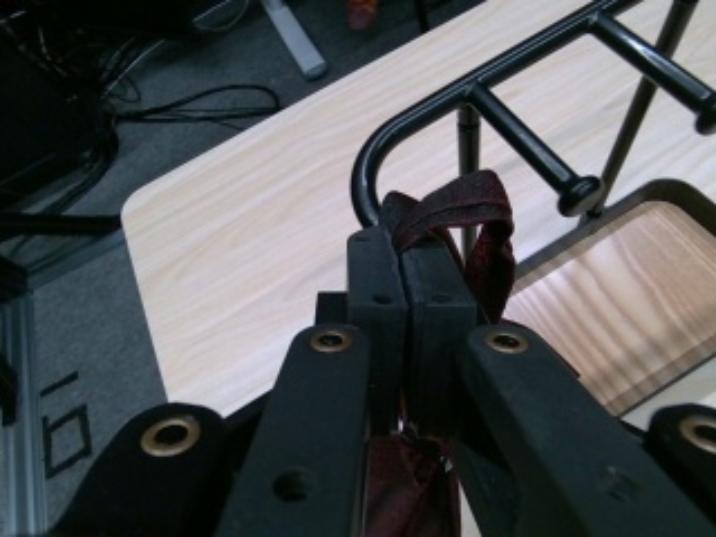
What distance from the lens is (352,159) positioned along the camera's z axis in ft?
1.305

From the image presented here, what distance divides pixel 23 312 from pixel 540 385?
147.8cm

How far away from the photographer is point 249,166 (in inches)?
16.65

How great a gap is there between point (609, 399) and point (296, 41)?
1347mm

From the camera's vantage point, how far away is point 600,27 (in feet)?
0.472

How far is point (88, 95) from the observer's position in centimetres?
145.3

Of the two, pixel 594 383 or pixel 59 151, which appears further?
pixel 59 151

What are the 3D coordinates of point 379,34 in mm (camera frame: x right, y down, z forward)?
(59, -650, 1346)

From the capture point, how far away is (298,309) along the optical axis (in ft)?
1.129

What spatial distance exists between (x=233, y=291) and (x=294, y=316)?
5.6cm

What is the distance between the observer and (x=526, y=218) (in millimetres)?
335

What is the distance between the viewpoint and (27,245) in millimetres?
1347

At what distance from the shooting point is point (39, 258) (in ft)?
4.308

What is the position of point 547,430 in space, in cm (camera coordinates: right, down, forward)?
(2.3, 1.9, 5.8)

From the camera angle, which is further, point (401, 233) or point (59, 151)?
point (59, 151)

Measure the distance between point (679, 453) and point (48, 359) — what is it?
1365mm

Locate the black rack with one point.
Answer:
[509,86]
